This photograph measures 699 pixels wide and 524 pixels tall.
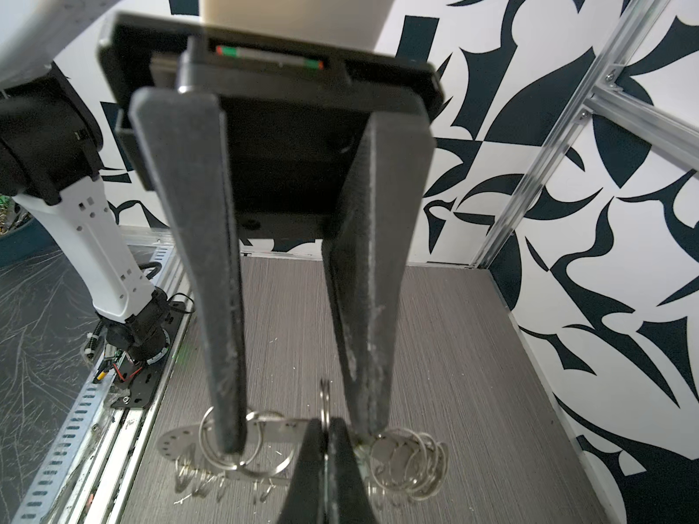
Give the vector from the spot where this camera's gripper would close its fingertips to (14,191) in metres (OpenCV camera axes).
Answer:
(-0.290, -0.111, 0.143)

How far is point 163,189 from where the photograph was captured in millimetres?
63

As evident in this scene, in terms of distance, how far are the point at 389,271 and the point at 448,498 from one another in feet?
1.69

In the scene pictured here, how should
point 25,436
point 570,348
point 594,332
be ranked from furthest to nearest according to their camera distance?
point 570,348 → point 594,332 → point 25,436

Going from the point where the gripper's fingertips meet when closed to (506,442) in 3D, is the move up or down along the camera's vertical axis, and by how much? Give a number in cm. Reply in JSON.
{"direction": "down", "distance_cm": 23.8}

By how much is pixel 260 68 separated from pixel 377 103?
0.03m

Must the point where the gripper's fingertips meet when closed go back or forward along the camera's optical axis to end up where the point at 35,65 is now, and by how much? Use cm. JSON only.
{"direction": "forward", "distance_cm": 10.1}

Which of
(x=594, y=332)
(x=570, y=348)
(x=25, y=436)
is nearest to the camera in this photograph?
(x=25, y=436)

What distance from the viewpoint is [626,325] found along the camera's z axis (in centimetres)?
51.3

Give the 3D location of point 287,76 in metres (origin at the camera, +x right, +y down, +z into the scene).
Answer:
(-0.017, -0.047, 0.079)

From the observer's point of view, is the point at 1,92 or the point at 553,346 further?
the point at 553,346

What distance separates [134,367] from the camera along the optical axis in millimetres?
475

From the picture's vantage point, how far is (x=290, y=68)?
8.0 centimetres

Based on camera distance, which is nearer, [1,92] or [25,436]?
[1,92]

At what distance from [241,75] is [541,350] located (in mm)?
766

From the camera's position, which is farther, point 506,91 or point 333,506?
point 506,91

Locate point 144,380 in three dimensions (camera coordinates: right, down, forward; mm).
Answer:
(-352, 191, 471)

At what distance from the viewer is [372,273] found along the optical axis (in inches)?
3.10

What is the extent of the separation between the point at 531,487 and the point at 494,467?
0.06 meters

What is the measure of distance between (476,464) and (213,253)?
57.4cm

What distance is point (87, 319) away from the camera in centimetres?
52.7

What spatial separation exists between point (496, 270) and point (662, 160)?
1.268ft

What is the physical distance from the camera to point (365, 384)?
7.9 centimetres

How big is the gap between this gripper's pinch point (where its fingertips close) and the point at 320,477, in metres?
0.03

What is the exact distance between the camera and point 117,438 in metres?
0.42

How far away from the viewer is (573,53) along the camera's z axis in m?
0.55

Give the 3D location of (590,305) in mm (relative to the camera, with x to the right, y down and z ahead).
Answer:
(435, 75, 571)
